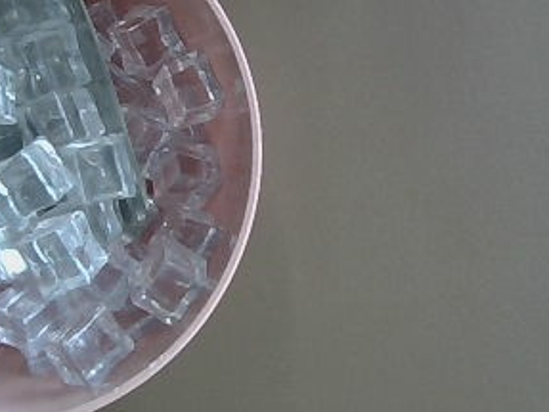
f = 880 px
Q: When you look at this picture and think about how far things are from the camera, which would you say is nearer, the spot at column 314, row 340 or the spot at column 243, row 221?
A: the spot at column 243, row 221
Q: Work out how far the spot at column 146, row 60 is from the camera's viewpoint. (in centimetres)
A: 36.3 cm
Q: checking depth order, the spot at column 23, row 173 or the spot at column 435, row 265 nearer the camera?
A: the spot at column 23, row 173
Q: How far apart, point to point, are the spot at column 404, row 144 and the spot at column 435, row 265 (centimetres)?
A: 5.7 cm
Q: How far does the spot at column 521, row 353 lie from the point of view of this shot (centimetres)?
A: 41.2 cm
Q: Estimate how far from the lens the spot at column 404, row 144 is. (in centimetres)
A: 41.2 cm
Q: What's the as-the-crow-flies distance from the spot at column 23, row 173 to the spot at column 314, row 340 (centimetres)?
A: 15.9 cm
